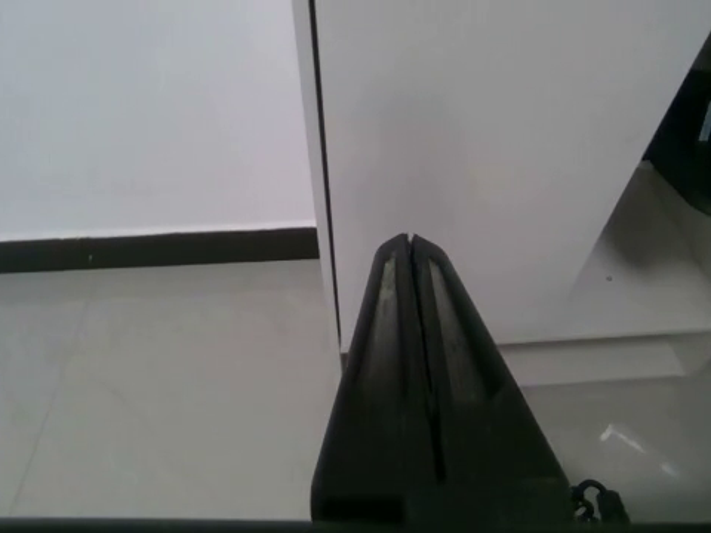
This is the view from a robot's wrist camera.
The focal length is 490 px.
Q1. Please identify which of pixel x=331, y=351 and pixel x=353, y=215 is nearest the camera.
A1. pixel x=353, y=215

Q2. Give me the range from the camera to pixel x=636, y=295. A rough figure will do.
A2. 645 mm

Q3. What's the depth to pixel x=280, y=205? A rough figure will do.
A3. 778 mm

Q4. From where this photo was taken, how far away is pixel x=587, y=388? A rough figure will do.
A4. 733 mm

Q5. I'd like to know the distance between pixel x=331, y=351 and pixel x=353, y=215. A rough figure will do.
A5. 386 mm

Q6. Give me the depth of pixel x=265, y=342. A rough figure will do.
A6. 772 mm

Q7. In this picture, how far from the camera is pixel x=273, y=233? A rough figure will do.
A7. 811 mm

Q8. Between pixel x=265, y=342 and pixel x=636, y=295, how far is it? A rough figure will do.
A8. 553 mm

